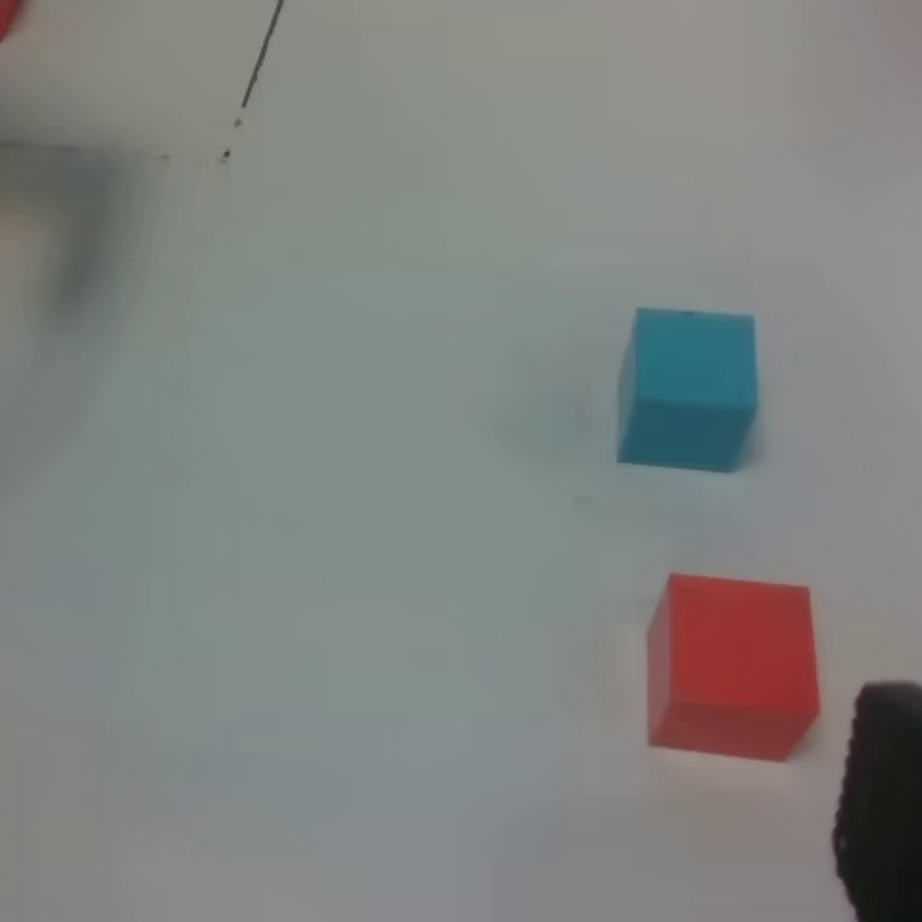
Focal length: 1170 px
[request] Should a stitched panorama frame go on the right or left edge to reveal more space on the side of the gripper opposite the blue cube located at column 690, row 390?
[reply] left
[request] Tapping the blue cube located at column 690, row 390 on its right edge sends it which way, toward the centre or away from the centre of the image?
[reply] toward the centre
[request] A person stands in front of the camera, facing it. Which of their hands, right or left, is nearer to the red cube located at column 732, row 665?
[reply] left
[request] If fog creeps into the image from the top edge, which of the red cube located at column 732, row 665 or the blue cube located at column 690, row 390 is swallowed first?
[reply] the blue cube
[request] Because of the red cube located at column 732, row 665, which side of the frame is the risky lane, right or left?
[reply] right
